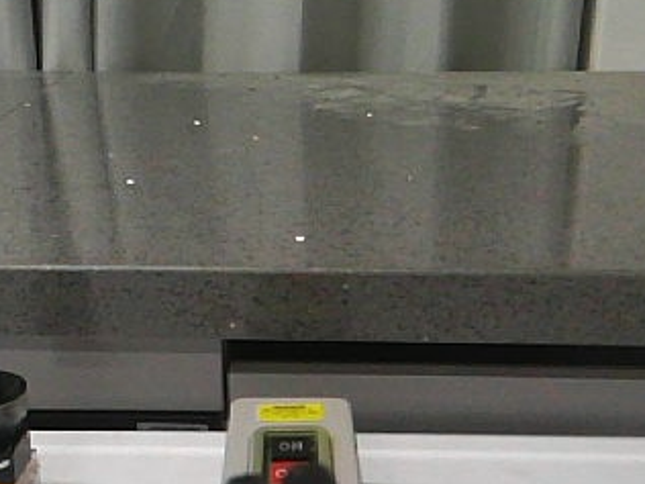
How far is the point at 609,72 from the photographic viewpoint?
1120mm

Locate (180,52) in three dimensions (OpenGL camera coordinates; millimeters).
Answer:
(-163, 218, -1154)

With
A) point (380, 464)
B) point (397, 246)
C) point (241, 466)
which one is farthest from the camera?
point (397, 246)

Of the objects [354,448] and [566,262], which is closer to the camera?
[354,448]

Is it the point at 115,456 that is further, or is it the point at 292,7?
the point at 292,7

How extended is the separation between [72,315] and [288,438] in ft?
0.48

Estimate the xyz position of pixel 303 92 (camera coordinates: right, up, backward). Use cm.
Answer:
(-1.9, 14.7, -99.7)

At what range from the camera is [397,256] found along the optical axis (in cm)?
52.8

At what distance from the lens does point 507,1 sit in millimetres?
1143

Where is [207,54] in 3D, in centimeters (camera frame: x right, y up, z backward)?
(-13.3, 21.7, -116.3)

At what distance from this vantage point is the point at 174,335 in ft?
1.69

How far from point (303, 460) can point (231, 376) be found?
13.4cm

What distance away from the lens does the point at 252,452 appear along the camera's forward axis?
0.42m

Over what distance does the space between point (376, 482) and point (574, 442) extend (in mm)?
115

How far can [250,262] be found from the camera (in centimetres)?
51.9

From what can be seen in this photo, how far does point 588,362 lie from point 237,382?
7.37 inches

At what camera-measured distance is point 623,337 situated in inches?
20.30

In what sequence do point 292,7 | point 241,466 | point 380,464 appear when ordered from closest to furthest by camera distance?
point 241,466, point 380,464, point 292,7

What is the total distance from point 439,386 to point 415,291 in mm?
63

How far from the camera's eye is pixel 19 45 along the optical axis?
1.10m

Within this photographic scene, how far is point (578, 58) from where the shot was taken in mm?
1146

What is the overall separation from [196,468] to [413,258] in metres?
0.16

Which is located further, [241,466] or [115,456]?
[115,456]
